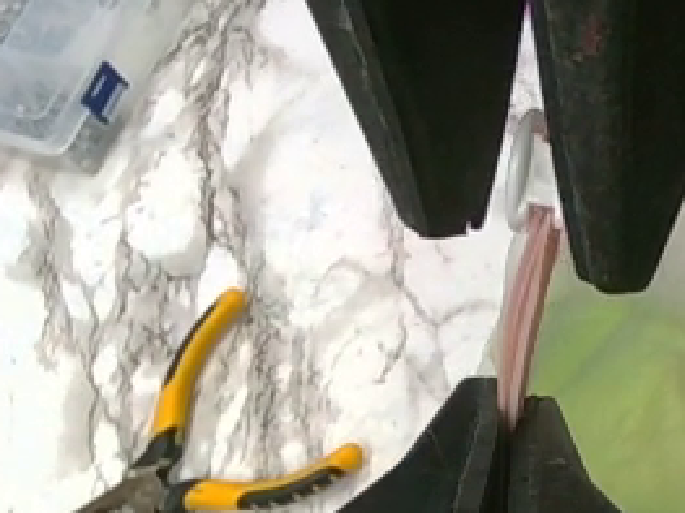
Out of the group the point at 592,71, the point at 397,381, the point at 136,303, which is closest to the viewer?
the point at 592,71

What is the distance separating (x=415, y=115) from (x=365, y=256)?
1.330 feet

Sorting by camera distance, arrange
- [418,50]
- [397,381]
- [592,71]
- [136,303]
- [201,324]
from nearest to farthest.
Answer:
[592,71] < [418,50] < [397,381] < [201,324] < [136,303]

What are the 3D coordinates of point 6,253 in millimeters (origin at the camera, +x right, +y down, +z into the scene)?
(-179, -1, 600)

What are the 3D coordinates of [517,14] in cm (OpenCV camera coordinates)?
(2.2, -3.0, 12.6)

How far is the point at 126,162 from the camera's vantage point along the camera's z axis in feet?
1.967

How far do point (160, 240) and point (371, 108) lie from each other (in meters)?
0.464

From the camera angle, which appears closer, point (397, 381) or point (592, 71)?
point (592, 71)

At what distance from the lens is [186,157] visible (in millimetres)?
587

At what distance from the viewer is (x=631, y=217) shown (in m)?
0.105

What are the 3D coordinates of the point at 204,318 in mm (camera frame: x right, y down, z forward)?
(-65, 31, 519)

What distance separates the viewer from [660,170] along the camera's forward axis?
0.106 metres

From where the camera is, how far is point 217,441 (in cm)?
50.5

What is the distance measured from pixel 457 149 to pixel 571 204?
0.021m

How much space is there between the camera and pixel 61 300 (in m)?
0.573

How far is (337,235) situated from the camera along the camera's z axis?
53.1 cm

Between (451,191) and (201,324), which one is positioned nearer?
(451,191)

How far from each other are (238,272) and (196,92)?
12.1 centimetres

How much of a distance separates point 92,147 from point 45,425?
0.153 m

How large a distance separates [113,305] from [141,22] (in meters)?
0.165

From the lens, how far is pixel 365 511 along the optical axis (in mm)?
97

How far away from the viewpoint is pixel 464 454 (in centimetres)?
11.3
